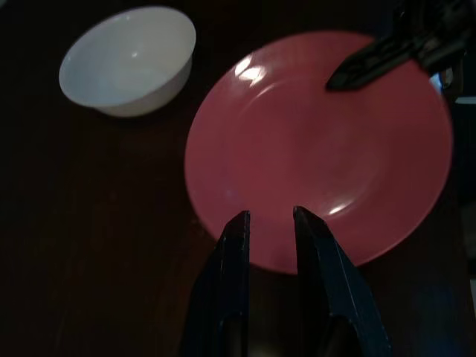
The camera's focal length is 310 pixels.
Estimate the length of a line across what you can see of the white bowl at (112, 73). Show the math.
Real size ≈ 15.1 cm
Edges: (67, 96), (195, 32)
Apparent size = √((195 − 67)² + (96 − 32)²) = 143 px
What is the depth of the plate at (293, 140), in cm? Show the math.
Real size ≈ 20.1 cm
Edges: (209, 93), (426, 214)
Apparent size = √((426 − 209)² + (214 − 93)²) = 248 px
Distance from the camera = focal length × real size ÷ apparent size = 310 × 20.1 ÷ 248 = 25.1 cm
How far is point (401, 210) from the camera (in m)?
0.205
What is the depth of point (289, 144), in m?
0.268
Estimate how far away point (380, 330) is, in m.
0.062
